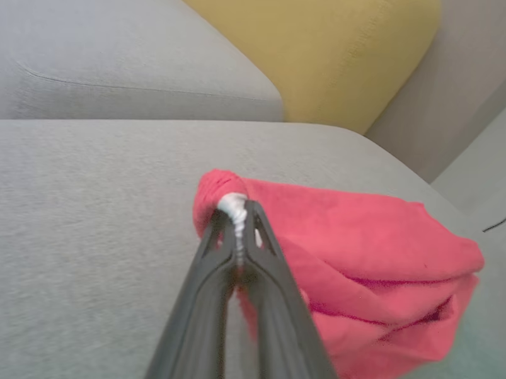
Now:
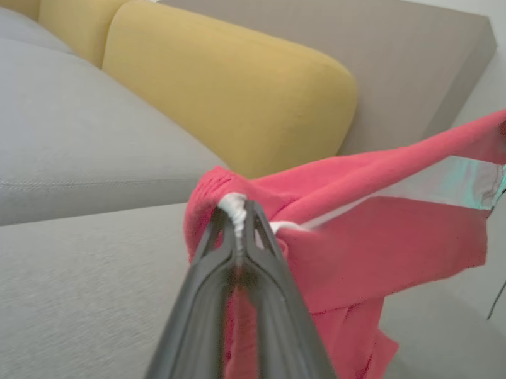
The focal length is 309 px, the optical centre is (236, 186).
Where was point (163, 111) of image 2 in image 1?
[210, 22]
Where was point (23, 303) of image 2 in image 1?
[69, 196]
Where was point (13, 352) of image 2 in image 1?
[60, 244]
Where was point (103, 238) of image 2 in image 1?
[150, 143]
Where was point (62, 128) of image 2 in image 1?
[106, 24]
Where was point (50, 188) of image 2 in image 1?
[93, 88]
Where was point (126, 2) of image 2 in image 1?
out of view
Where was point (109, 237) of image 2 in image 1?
[157, 142]
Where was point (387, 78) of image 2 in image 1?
[480, 2]
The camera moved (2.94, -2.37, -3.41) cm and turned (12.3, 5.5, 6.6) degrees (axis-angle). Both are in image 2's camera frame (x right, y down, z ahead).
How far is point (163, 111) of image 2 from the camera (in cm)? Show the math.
Same point in image 1: (210, 22)
Lens distortion: small
Corrected for the turn = (210, 22) rotated by (-12.3, -5.5, -6.6) degrees = (169, 103)
Disparity in y = 103 - 111 = -8 px, too small to triangulate
Depth ≈ 107.0 cm
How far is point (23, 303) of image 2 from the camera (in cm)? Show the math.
Same point in image 1: (69, 196)
Lens distortion: too large to triangulate
Depth ≈ 23.0 cm
